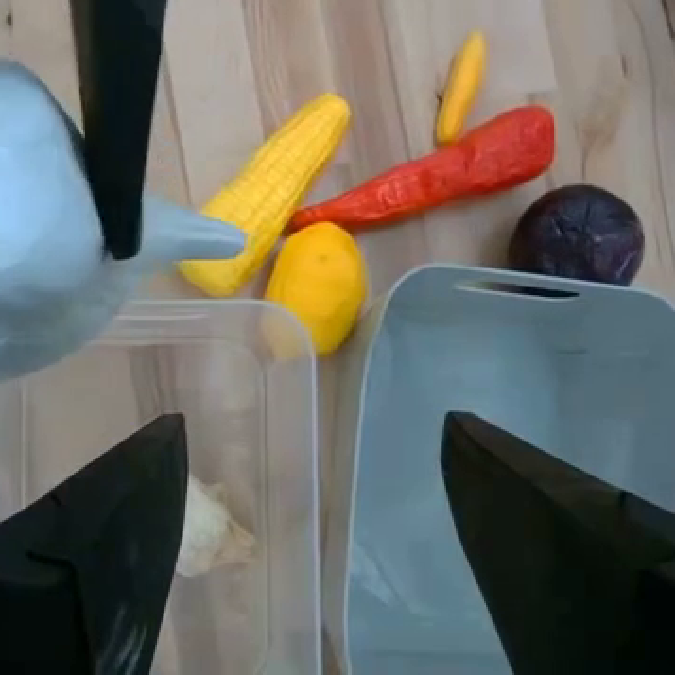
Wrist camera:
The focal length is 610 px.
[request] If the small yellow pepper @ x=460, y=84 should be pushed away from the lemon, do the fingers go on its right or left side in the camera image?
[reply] left
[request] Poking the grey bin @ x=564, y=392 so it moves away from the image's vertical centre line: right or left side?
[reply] left
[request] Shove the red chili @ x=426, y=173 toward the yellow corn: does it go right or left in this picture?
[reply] left
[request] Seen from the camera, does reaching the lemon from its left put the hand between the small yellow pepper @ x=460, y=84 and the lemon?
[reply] no
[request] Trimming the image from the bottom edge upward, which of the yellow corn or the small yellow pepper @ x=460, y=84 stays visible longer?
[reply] the small yellow pepper
